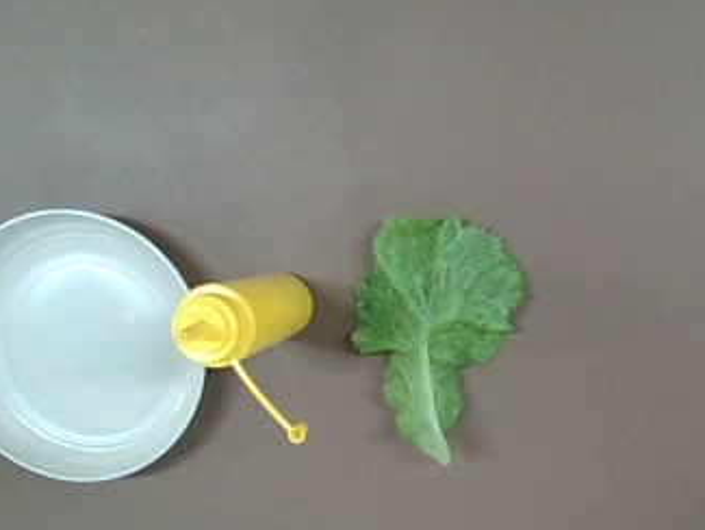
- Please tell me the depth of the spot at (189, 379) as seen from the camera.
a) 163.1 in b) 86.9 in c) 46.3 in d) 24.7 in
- d
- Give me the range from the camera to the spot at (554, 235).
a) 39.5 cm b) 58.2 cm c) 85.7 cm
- b
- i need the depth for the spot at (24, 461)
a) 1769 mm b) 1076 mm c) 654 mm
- c
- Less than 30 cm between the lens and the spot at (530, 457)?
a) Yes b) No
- b
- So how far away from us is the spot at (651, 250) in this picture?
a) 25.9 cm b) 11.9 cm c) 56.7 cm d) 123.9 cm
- c
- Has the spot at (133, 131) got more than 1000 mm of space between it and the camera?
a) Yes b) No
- b
